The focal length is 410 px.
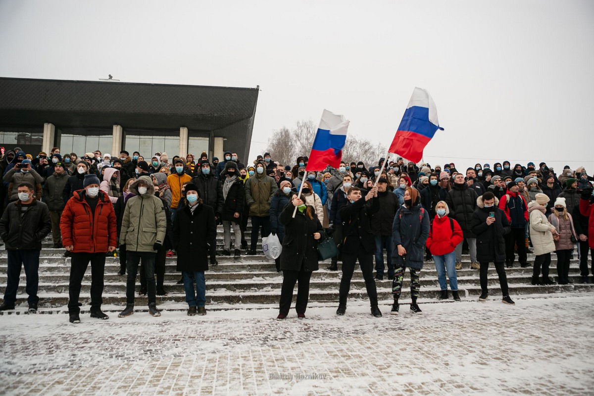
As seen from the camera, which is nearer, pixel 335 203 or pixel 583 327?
pixel 583 327

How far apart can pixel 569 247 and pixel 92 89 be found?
2446 centimetres

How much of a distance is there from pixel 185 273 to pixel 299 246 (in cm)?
212

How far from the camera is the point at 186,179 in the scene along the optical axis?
10438 mm

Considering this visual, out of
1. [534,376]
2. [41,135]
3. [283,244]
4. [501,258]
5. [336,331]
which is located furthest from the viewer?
[41,135]

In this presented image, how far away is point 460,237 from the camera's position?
8.62 m

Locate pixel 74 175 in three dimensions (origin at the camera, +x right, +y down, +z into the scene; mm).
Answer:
(-5696, -575, 10383)

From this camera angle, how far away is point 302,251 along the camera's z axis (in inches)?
266

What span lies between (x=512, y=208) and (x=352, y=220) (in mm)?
6343

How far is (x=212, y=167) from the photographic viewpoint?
15125 mm

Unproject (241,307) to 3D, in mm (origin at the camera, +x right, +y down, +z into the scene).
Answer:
(-1042, 2061, 7676)

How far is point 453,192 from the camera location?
1069 cm

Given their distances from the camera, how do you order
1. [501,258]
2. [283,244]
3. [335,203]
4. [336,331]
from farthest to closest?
[335,203] → [501,258] → [283,244] → [336,331]

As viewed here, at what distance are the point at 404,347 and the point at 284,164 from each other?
50610 millimetres

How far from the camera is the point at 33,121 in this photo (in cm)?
2633

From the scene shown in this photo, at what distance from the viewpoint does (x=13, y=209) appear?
7.49 metres

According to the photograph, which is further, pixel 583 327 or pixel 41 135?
pixel 41 135

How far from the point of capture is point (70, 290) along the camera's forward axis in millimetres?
6578

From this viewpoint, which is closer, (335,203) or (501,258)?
(501,258)

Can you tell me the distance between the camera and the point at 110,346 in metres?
5.04

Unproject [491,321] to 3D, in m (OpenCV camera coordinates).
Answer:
(3.07, 1.95, 6.41)

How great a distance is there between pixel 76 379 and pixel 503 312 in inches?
261

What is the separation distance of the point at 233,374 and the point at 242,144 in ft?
102
